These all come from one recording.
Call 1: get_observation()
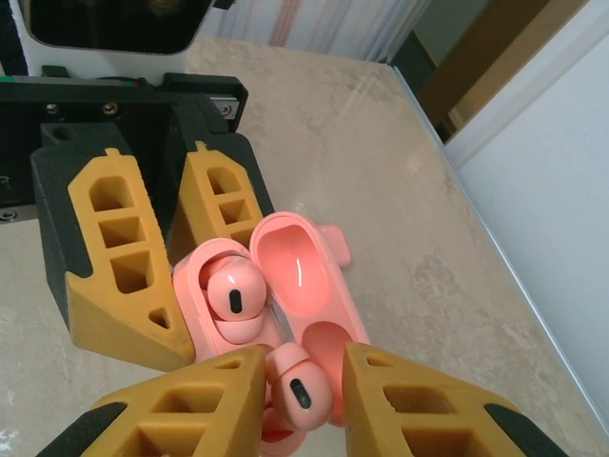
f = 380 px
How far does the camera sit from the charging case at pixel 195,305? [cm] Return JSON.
{"answer_cm": 9}

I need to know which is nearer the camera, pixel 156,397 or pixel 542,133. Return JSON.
{"answer": "pixel 156,397"}

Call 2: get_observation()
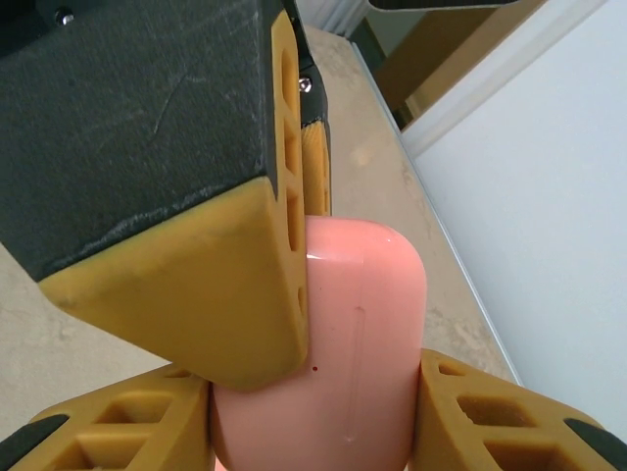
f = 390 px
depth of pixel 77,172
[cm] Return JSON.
{"answer_cm": 5}

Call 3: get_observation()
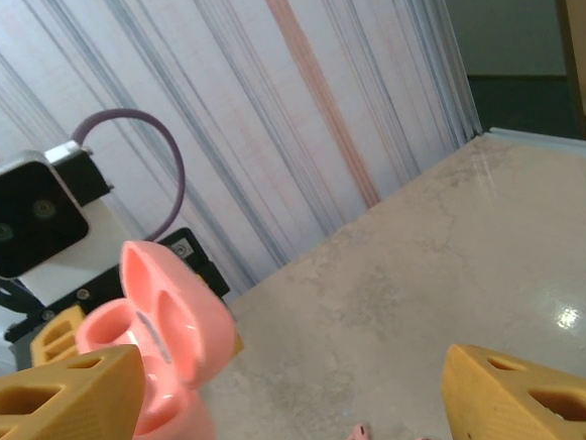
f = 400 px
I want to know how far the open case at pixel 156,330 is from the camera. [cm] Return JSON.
{"answer_cm": 11}

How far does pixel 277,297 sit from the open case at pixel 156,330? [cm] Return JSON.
{"answer_cm": 57}

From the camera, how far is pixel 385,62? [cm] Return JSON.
{"answer_cm": 74}

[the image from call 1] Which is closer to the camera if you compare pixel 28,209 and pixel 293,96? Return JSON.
{"answer": "pixel 28,209"}

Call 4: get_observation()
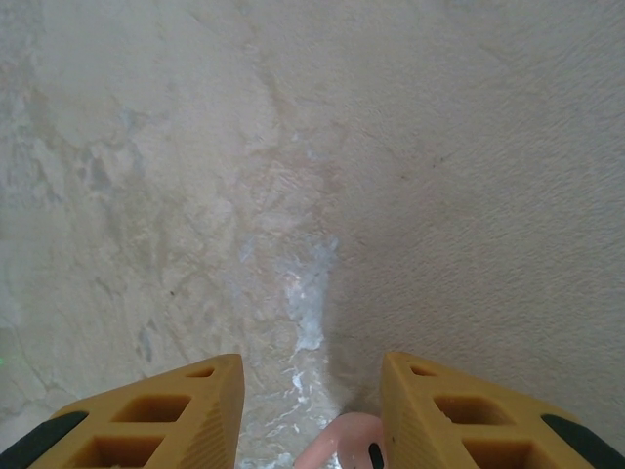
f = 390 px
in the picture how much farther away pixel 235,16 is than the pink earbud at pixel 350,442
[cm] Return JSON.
{"answer_cm": 5}

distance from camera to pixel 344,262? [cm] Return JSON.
{"answer_cm": 12}

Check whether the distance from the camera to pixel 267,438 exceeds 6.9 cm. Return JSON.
{"answer": true}

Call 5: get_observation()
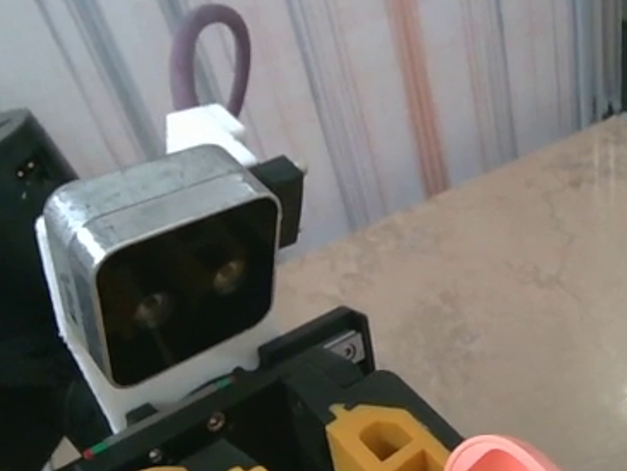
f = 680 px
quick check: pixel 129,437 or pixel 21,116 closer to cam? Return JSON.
{"answer": "pixel 129,437"}

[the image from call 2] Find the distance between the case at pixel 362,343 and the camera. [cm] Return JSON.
{"answer_cm": 8}

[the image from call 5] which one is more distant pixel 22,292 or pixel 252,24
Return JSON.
{"answer": "pixel 252,24"}

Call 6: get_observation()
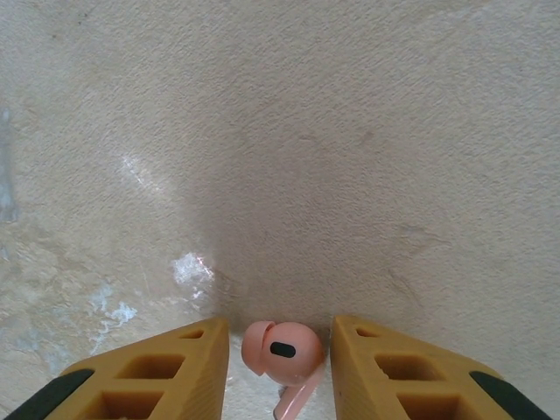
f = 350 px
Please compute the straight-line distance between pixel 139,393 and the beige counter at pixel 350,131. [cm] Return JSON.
{"answer_cm": 7}

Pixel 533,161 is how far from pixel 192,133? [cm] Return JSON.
{"answer_cm": 8}

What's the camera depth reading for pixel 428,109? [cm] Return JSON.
{"answer_cm": 8}

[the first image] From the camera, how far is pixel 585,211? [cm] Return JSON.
{"answer_cm": 59}

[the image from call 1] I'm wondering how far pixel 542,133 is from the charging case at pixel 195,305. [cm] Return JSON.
{"answer_cm": 72}

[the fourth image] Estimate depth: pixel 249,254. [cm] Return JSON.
{"answer_cm": 13}

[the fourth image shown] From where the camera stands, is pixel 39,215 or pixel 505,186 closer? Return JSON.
{"answer": "pixel 505,186"}

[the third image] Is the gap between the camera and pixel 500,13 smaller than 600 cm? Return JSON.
{"answer": true}

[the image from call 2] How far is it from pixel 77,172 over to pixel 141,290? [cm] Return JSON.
{"answer_cm": 2}

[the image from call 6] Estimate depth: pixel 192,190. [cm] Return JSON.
{"answer_cm": 9}

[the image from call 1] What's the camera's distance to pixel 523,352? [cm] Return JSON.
{"answer_cm": 53}

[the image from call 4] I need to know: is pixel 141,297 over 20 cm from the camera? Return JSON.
{"answer": false}

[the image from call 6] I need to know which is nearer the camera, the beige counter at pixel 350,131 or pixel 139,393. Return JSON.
{"answer": "pixel 139,393"}

